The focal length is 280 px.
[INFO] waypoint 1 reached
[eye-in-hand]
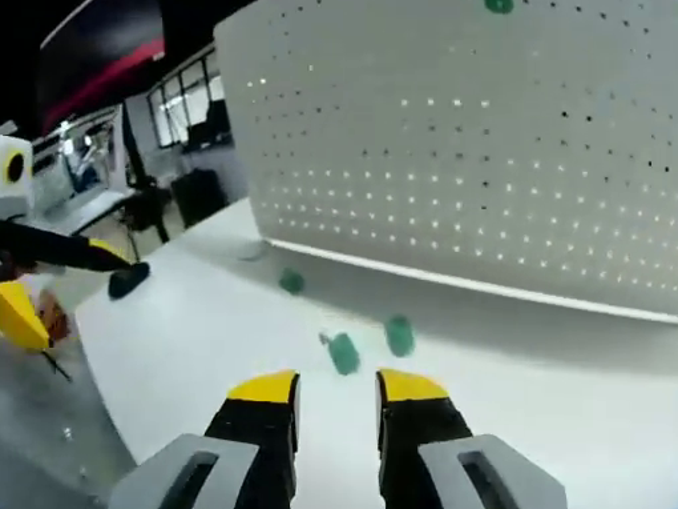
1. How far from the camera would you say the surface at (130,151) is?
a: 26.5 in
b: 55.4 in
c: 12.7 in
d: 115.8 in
a
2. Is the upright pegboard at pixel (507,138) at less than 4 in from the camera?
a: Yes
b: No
b
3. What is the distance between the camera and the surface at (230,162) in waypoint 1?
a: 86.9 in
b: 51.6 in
a
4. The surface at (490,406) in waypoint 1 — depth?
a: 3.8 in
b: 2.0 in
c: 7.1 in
c
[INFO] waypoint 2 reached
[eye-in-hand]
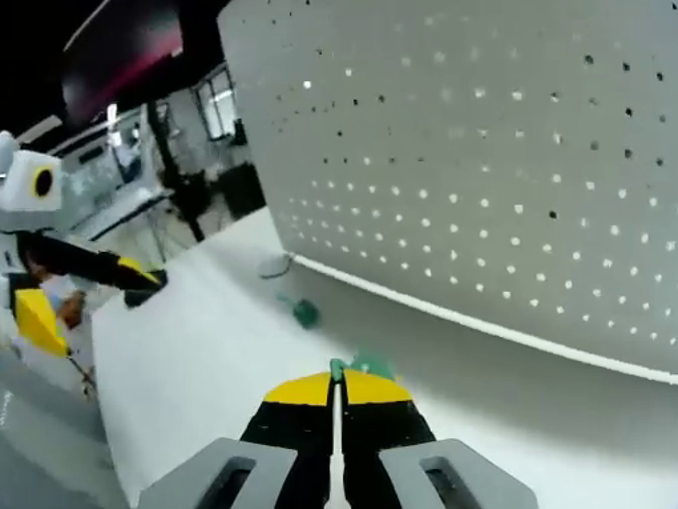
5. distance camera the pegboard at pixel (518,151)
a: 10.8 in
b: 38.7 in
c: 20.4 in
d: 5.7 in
d
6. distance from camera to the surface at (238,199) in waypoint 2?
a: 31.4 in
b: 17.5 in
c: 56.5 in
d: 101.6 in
d
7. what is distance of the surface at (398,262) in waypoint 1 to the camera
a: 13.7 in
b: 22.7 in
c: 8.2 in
a
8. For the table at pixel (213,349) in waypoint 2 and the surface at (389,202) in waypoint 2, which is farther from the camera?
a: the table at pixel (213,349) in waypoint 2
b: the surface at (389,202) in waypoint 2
a
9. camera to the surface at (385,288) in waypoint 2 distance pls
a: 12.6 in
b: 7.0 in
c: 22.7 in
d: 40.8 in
a
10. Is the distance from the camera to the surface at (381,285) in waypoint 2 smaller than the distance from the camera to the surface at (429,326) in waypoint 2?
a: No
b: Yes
a
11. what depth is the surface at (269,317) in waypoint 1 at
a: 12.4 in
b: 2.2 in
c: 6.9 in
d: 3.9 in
a
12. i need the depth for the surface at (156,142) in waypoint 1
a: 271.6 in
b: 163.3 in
b
